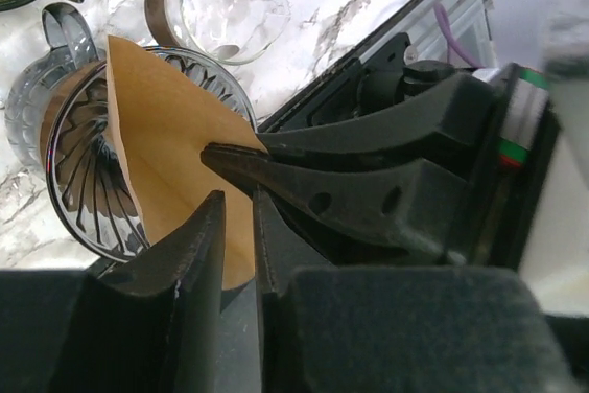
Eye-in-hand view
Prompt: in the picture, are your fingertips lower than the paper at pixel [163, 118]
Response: yes

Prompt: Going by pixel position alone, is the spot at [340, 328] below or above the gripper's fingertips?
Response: below

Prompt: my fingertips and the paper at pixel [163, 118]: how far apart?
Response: 4.9 centimetres

